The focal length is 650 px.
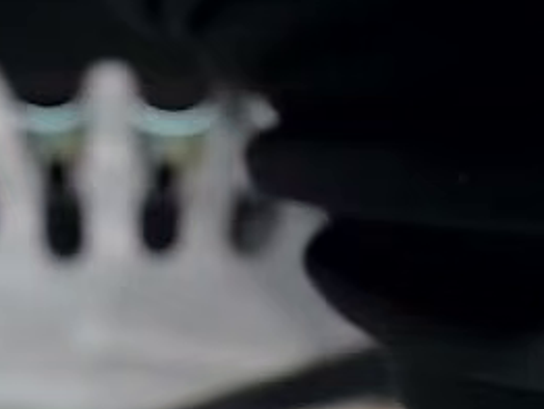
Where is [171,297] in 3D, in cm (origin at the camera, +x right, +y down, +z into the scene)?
(-9.5, 8.8, 62.4)

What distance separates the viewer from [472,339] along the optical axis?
0.080 meters

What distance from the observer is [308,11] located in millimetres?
74

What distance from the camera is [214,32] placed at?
82mm

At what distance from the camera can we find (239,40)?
0.081 metres

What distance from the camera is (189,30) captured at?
84 mm

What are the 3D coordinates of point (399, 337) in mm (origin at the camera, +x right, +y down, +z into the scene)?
(16, 17, 87)

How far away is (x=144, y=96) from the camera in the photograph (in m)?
0.131

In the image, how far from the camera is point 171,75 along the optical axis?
118mm

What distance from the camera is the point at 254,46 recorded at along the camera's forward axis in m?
0.080

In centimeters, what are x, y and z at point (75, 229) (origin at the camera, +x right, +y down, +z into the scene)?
(-5.2, 0.6, 17.1)

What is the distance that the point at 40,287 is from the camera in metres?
0.570
